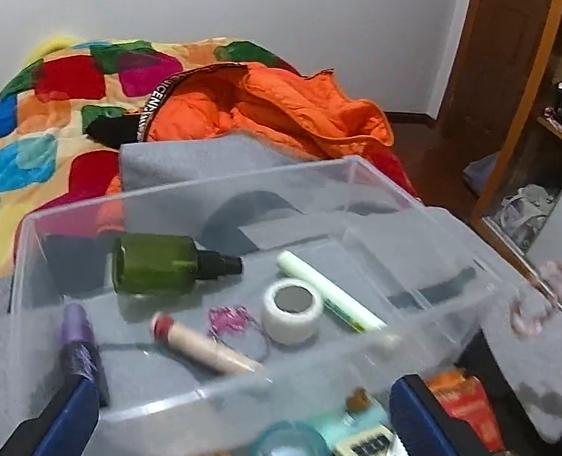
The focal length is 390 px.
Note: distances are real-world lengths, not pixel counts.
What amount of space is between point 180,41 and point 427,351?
5.602 ft

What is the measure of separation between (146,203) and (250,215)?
0.262 feet

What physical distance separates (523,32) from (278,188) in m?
2.149

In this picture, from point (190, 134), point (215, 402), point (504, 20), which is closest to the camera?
point (215, 402)

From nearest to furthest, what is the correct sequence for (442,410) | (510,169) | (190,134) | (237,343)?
(442,410) < (237,343) < (190,134) < (510,169)

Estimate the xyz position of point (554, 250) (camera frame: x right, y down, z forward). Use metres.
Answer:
(1.033, 0.049, 1.186)

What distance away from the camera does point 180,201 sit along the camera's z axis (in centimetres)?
25.8

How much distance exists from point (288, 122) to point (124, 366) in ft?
1.288

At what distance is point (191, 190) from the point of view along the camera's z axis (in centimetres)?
25.8

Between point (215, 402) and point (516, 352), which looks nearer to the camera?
point (215, 402)

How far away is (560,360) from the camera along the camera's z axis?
0.817ft

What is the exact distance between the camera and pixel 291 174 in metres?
0.289

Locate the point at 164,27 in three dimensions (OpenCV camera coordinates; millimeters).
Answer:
(-481, -893, 1473)

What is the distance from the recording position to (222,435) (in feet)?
0.531

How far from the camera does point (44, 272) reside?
0.218 metres

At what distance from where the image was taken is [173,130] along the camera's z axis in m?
0.494

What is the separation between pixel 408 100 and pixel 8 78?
2.254 metres

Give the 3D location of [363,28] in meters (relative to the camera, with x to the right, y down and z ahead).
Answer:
(0.464, -1.090, 1.872)

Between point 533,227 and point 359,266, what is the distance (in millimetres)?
1392

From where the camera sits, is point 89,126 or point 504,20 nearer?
point 89,126

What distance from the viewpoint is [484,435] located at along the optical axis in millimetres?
170

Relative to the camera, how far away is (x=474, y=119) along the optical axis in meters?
2.107

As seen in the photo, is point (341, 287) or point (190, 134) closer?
point (341, 287)
